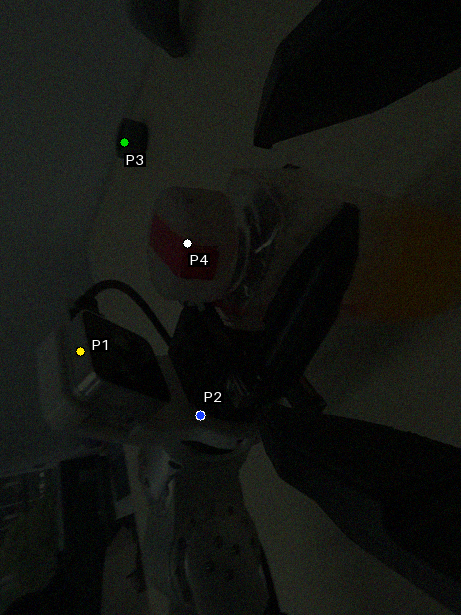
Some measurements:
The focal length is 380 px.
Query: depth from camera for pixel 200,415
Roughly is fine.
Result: 17 cm.
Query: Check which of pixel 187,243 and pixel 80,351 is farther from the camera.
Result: Pixel 80,351.
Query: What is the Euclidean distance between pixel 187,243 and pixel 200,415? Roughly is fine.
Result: 9 cm.
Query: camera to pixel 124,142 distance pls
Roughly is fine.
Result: 59 cm.
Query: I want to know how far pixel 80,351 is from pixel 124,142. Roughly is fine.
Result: 54 cm.
